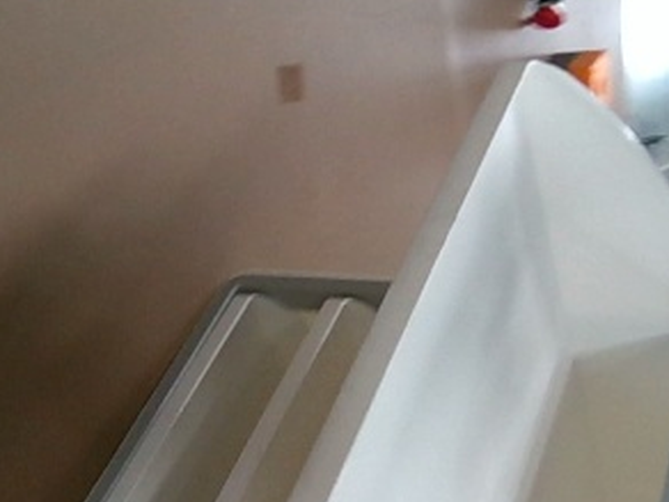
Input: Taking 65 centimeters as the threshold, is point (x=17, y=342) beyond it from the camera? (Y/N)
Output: N
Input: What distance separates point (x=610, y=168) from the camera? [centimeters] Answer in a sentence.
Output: The distance between the camera and point (x=610, y=168) comes out to 37.4 centimeters.
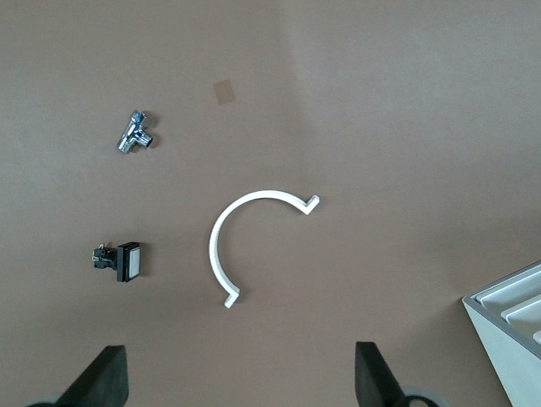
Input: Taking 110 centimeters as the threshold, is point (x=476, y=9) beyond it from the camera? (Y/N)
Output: N
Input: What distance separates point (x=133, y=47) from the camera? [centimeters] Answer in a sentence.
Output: The distance between the camera and point (x=133, y=47) comes out to 51.4 centimeters.
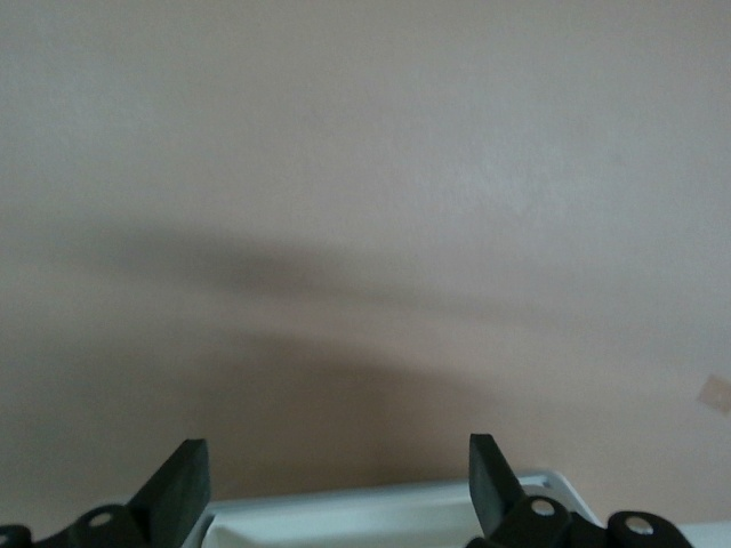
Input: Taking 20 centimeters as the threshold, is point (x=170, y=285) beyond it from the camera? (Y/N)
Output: Y
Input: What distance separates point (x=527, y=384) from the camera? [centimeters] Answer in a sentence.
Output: The distance between the camera and point (x=527, y=384) comes out to 33.1 centimeters.
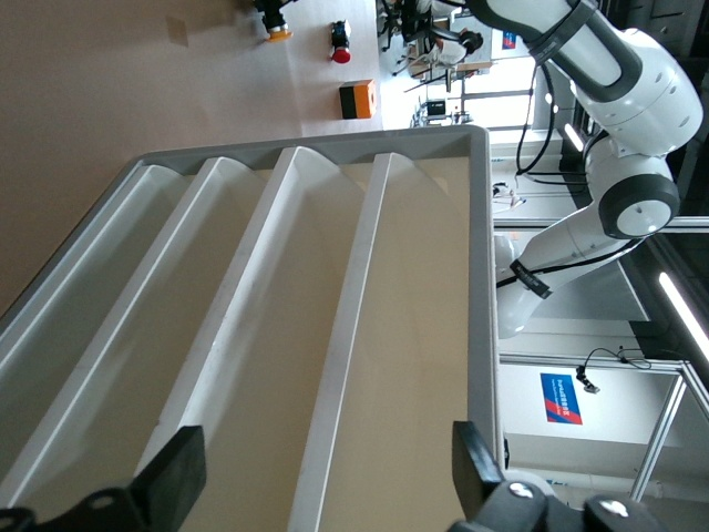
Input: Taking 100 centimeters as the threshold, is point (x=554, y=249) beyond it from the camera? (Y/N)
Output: N
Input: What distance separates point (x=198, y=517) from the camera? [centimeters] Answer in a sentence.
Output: The distance between the camera and point (x=198, y=517) comes out to 18.3 centimeters.
